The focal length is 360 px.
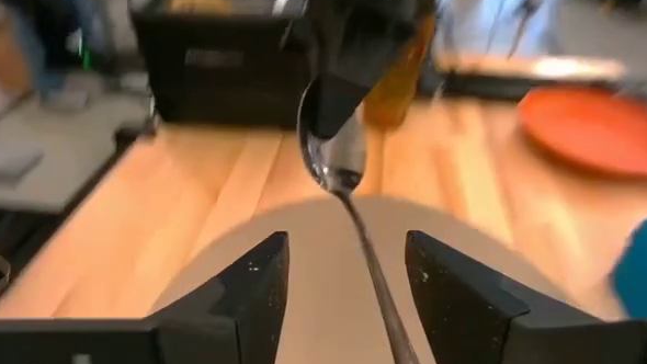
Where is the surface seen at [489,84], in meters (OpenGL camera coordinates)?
(0.276, 0.162, -0.595)

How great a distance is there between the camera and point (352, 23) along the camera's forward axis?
20.0 cm

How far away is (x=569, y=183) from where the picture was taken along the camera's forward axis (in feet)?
1.424

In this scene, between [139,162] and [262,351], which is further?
[139,162]

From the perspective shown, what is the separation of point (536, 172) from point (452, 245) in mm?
178

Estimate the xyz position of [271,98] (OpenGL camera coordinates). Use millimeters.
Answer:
(-69, 111, -469)

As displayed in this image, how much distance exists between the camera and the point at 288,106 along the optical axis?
0.478 meters

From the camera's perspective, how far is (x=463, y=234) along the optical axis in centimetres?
37.2

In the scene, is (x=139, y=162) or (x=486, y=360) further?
(x=139, y=162)

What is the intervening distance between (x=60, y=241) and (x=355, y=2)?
1.204ft

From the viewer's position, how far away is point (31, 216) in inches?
14.19

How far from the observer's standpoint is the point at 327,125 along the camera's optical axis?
212 mm

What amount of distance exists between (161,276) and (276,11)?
312mm

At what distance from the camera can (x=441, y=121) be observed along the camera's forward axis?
0.533 metres

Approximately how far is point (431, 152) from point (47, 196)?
1.551ft

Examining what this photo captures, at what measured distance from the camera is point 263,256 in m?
0.085
